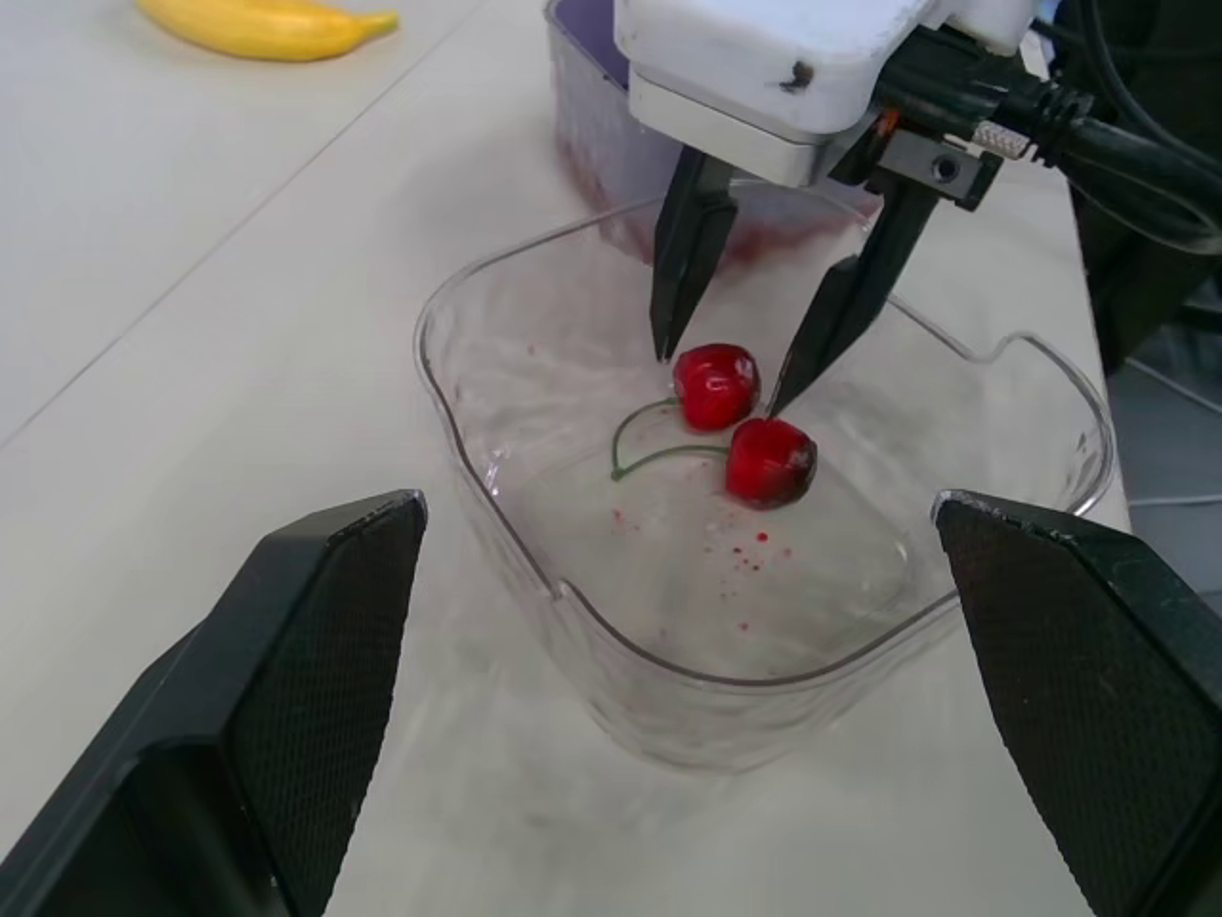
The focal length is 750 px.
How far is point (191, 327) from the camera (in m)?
0.308
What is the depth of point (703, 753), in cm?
20.7
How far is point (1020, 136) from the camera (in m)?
0.147
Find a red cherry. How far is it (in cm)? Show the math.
Pixel: (715, 373)
Edges: (716, 344), (716, 430)
Size in the image = 430 − 344 = 86 px
True size ≈ 3.2 cm
Depth = focal length × true size / size in the image = 750 × 3.2 / 86 = 27.9 cm
